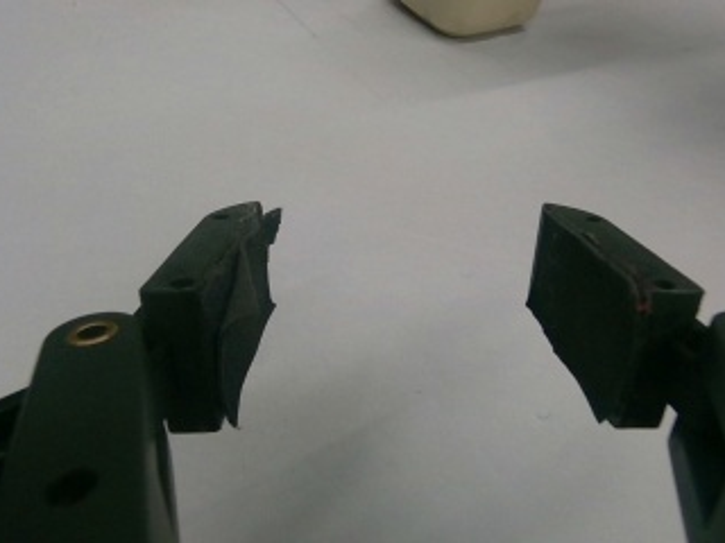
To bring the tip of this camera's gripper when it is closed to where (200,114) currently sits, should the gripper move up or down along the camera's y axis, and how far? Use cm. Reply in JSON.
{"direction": "up", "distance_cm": 6.6}

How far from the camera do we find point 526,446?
0.14 metres

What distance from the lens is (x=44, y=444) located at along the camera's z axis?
55 mm

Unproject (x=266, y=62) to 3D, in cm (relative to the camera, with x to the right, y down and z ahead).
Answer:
(-5.0, -10.8, 25.5)

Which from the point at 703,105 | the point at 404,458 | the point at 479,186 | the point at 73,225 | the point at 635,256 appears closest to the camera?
the point at 635,256

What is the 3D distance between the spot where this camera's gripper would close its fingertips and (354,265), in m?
0.07

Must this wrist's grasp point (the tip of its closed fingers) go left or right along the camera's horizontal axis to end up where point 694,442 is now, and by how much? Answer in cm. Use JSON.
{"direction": "right", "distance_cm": 3.9}

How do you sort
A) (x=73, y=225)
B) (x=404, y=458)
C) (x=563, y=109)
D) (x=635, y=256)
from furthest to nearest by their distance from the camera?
(x=563, y=109)
(x=73, y=225)
(x=404, y=458)
(x=635, y=256)

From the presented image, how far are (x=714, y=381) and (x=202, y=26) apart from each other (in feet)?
0.95

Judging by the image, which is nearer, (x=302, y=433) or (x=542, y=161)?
(x=302, y=433)

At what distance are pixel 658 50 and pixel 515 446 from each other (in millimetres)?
313

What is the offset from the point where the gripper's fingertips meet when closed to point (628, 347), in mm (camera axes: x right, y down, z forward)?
(35, 17, -30)

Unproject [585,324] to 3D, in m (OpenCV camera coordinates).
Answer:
(0.041, 0.010, 0.089)

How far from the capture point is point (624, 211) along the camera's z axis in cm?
21.1

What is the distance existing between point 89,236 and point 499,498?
15.3cm

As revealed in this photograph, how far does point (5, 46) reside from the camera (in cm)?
23.8

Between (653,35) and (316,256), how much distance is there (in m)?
0.32

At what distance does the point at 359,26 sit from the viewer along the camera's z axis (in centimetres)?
29.4

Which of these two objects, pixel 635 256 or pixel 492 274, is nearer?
pixel 635 256

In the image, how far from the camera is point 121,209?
17.9 centimetres

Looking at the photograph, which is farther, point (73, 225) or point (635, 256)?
point (73, 225)

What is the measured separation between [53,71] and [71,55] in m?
0.02

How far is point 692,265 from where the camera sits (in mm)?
193

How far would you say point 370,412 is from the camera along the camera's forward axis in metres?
0.14

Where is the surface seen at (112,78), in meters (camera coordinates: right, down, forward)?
(-0.116, -0.090, 0.231)

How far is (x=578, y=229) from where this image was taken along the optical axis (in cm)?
9.3

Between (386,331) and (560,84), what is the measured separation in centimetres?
20.3
